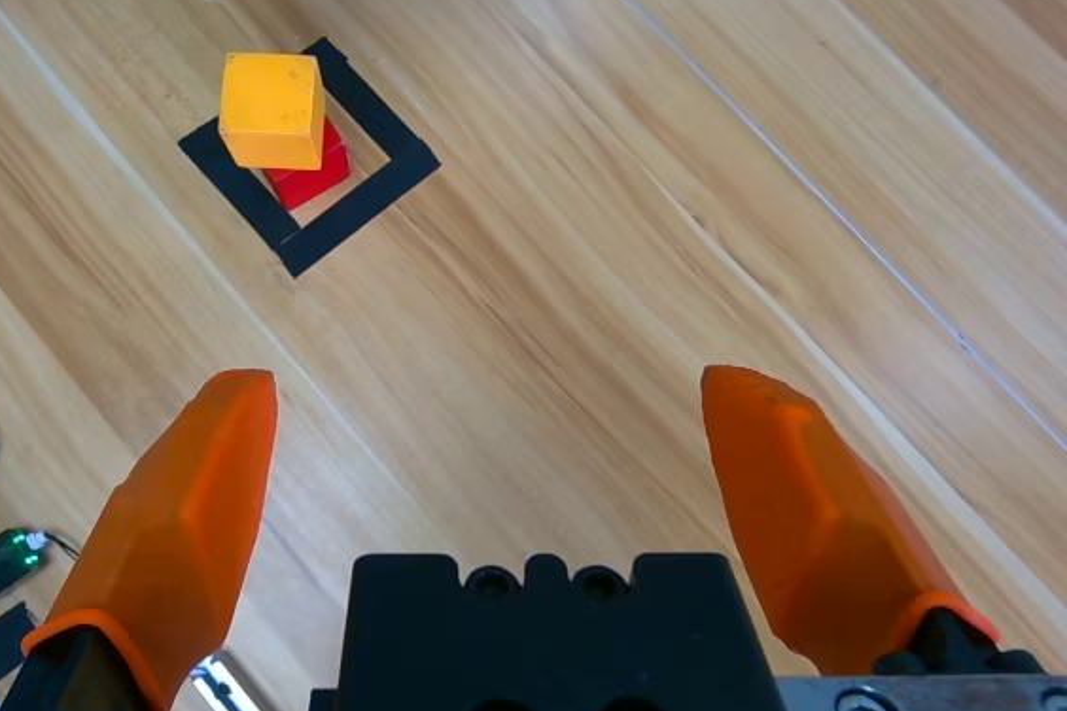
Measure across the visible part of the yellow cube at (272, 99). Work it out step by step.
True size ≈ 4.9 cm
Edge pixels: (269, 166), (275, 55)
Size in pixels = √((275 − 269)² + (166 − 55)²) = 111 px
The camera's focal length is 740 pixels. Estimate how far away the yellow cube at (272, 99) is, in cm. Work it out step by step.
Distance = focal length × true size ÷ size in pixels = 740 × 4.9 ÷ 111 = 32.7 cm
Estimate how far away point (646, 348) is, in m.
0.397
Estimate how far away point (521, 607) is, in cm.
7.7
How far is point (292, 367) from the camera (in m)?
0.384
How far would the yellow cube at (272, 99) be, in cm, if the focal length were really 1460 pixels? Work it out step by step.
Distance = focal length × true size ÷ size in pixels = 1460 × 4.9 ÷ 111 = 64.5 cm
